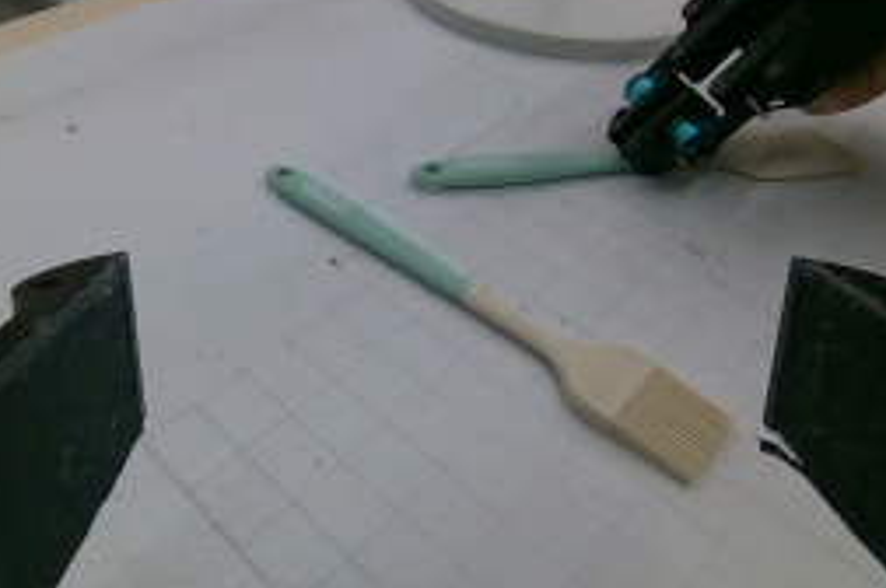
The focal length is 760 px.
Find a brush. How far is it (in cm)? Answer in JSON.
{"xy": [642, 407], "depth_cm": 24.0}
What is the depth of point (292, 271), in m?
0.290
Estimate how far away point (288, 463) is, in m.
0.229
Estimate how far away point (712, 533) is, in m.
0.217
